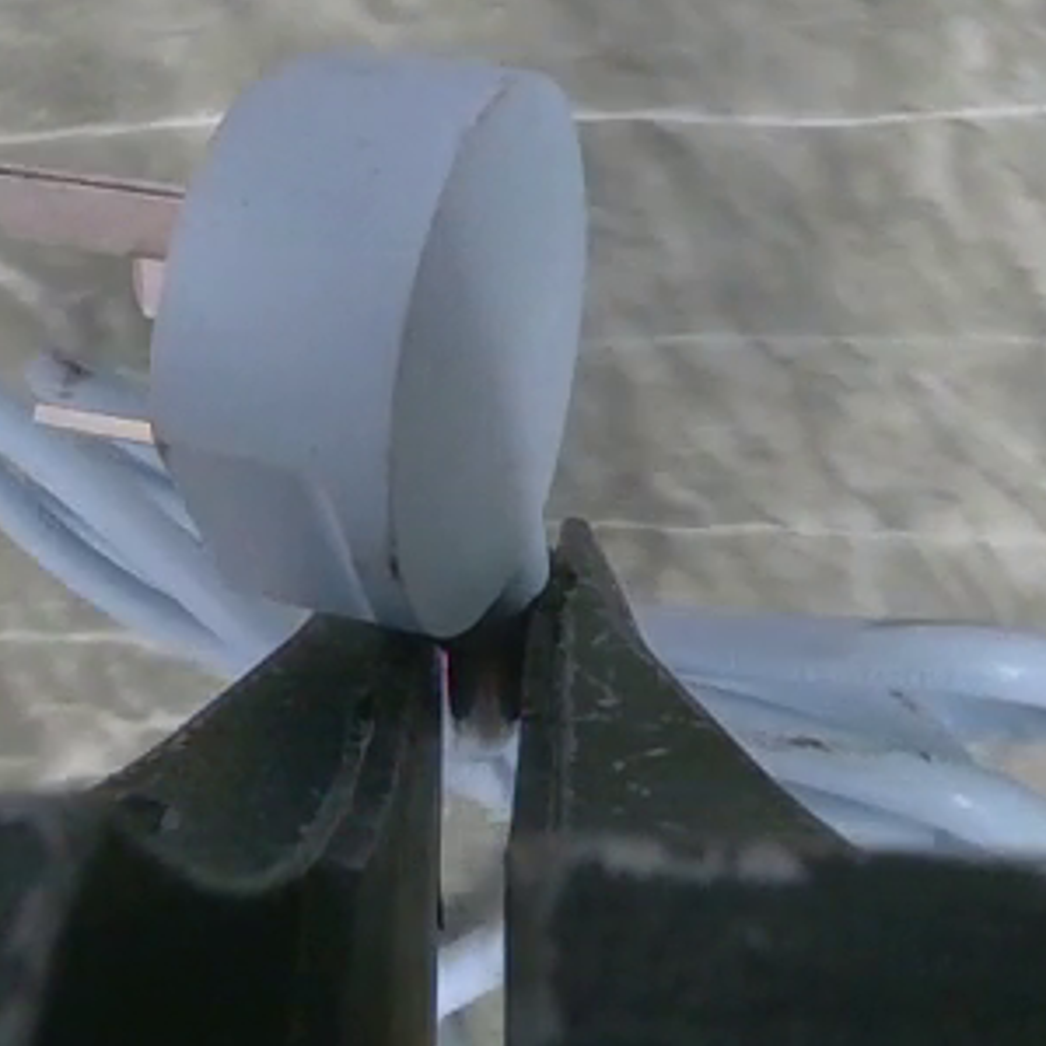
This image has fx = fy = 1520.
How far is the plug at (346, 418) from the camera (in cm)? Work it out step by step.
Actual size ≈ 3.7 cm
Endpoints: (259, 85), (401, 627)
Apparent size = √((401 − 259)² + (627 − 85)²) = 560 px
Distance = focal length × actual size ÷ apparent size = 1520 × 3.7 ÷ 560 = 10.0 cm
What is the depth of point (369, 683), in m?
0.10
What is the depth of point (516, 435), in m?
0.12
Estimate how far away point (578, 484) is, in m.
0.28
